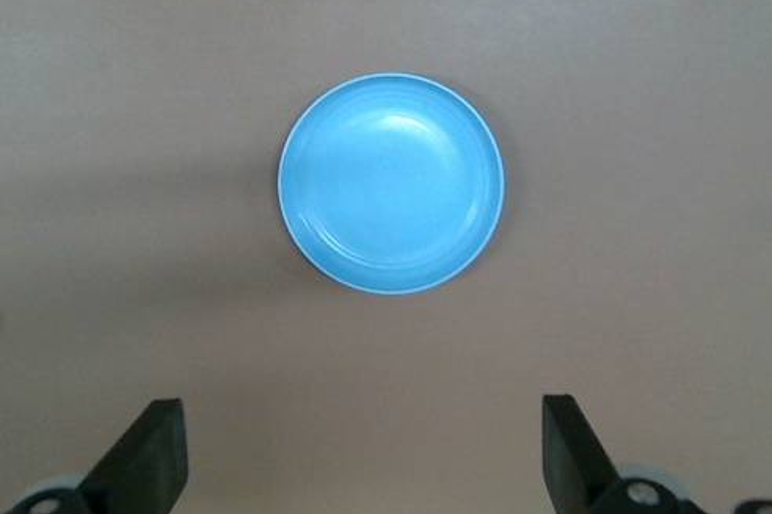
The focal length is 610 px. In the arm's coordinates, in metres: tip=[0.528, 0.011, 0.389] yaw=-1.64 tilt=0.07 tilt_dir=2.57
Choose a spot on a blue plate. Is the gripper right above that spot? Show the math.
Blue plate: at (389, 165)
Where the gripper would land: (402, 175)
Error right in the picture ≈ -0.011 m
Error up in the picture ≈ 0.009 m
Picture right, in the arm's axes = (cos(yaw), sin(yaw)) = (cos(-1.64), sin(-1.64)) = (-0.069, -0.998)
Picture up, in the arm's axes = (-sin(yaw), cos(yaw)) = (0.998, -0.069)
Move = error right · picture right + error up · picture up = -0.011 · (-0.069, -0.998) + 0.009 · (0.998, -0.069) = (0.010, 0.010) m
Goal = tip + move = (0.528, 0.011) + (0.010, 0.010) = (0.538, 0.021) m
Distance to move = √(0.010² + 0.010²) = 0.014 m
Lined up (within 0.02 m)? 0.014 < 0.02, so yes
